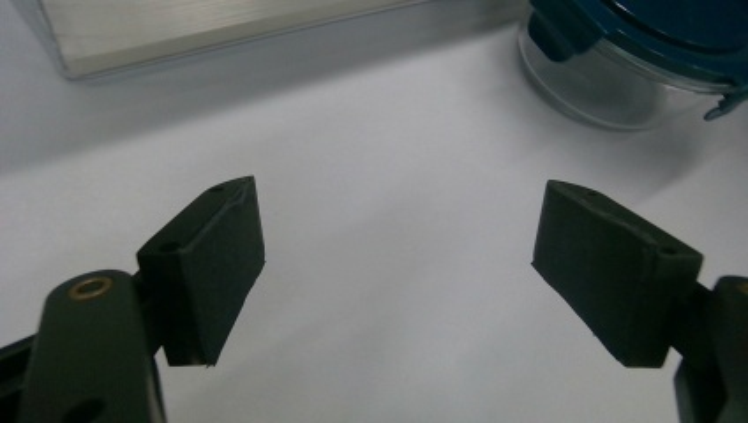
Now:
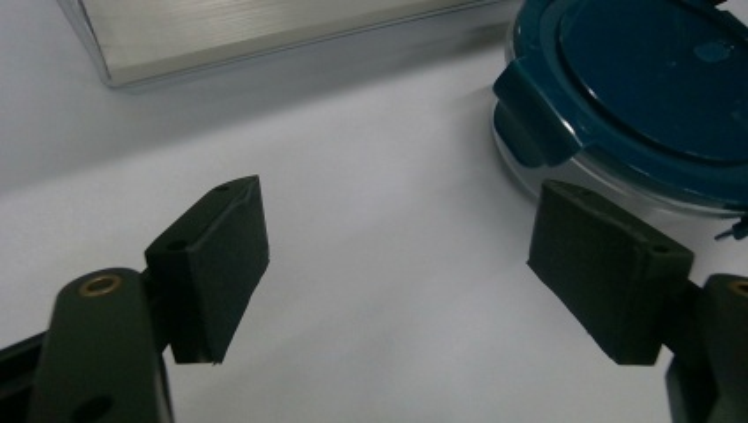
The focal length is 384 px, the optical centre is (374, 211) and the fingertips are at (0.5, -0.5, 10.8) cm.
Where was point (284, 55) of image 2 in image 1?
[254, 45]
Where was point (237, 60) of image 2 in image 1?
[204, 51]
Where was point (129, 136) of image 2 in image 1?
[90, 129]
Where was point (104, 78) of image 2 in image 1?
[61, 69]
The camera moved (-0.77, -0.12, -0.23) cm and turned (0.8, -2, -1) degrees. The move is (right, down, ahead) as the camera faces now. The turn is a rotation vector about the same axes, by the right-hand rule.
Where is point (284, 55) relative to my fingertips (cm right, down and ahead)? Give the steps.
In image 1: (254, 45)
Lens distortion: small, but the parallax is too slight for a reliable depth
Depth ≈ 24.0 cm
Right of the camera = (x - centre x) · depth / focal length = (284 - 374) · 24.0 / 384 = -5.6 cm
Down from the camera = (y - centre y) · depth / focal length = (55 - 211) · 24.0 / 384 = -9.8 cm
From the fingertips = (right, down, depth) - fingertips = (-5.6, -9.8, 24.0) - (0.5, -0.5, 10.8) = (-6.1, -9.3, 13.2) cm
Between the fingers? no
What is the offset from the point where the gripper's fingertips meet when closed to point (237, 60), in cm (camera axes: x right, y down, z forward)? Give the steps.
In image 1: (204, 51)
Lens distortion: small
Without the rotation = (204, 51) rotated by (-0.8, 2, 1) degrees = (223, 57)
Shift in x = 223 - 237 = -14 px
Pixels from centre = 223 - 374 = -151 px
Depth = (focal length · move right - pixels from centre · move ahead) / shift = (384 · (-0.77) - (-151) · (-0.23)) / (-14) = (-295.68 - 34.73) / (-14) = -330.41 / (-14) = 23.6 cm
Right of the camera = (x - centre x) · depth / focal length = (237 - 374) · 23.6 / 384 = -8.4 cm
Down from the camera = (y - centre y) · depth / focal length = (60 - 211) · 23.6 / 384 = -9.3 cm
From the fingertips = (right, down, depth) - fingertips = (-8.4, -9.3, 23.6) - (0.5, -0.5, 10.8) = (-8.9, -8.8, 12.8) cm
Between the fingers? no
